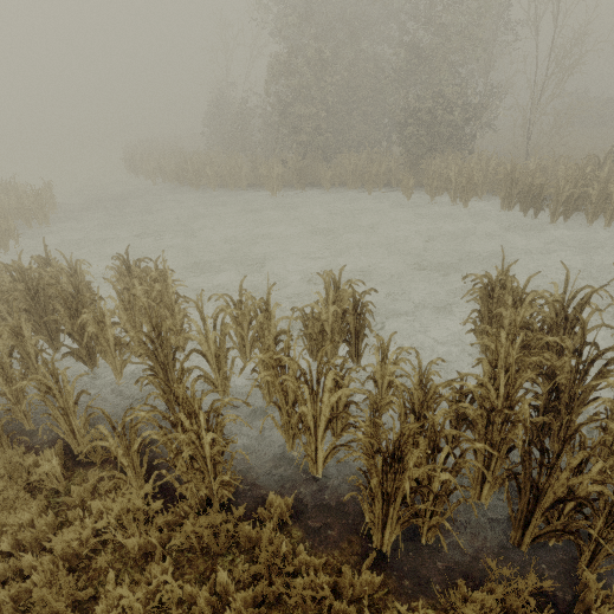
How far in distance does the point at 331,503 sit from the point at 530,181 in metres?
14.8

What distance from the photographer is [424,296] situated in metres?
9.66

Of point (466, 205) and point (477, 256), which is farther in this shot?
point (466, 205)

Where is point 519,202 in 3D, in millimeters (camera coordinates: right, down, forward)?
(8272, -4015, 15234)

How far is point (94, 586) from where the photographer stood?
3789 millimetres

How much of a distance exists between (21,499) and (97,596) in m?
1.55

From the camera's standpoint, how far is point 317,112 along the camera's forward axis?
72.1ft

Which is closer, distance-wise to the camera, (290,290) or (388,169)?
(290,290)

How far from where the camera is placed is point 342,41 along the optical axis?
22.0 m

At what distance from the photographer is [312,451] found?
4.78 m

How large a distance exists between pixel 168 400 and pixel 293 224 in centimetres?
1259

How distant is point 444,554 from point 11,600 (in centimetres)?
448

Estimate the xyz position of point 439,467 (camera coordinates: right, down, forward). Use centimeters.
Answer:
(123, 150, 348)

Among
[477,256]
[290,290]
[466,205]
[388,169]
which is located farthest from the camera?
[388,169]

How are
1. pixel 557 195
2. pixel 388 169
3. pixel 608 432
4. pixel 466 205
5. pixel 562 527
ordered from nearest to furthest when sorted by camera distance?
pixel 562 527 → pixel 608 432 → pixel 557 195 → pixel 466 205 → pixel 388 169

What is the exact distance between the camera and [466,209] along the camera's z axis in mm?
16296

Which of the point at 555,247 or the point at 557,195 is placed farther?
the point at 557,195

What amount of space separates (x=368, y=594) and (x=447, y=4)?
2512 centimetres

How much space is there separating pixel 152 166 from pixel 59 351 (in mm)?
20868

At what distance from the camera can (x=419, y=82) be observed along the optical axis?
21041mm

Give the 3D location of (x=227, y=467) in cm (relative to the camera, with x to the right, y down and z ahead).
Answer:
(-91, 184, 420)

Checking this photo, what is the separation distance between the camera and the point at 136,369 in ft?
24.2

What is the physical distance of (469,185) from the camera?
1592 cm
